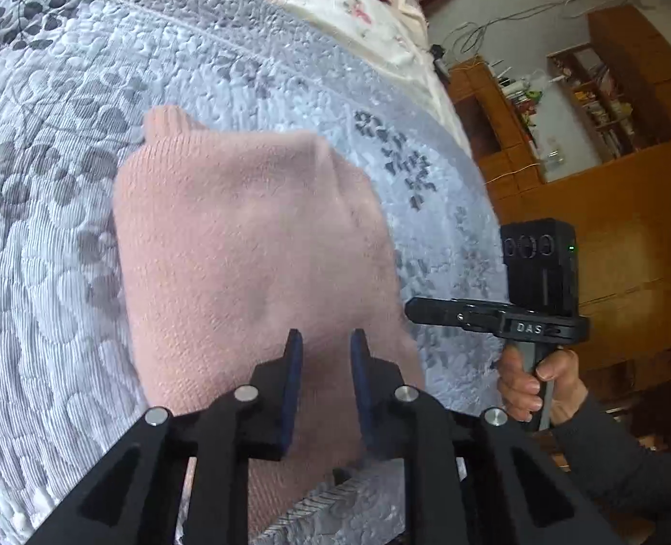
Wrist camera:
Q1. Point to a pink knit garment, then give the depth in inches.
A1. column 248, row 250, 5 inches

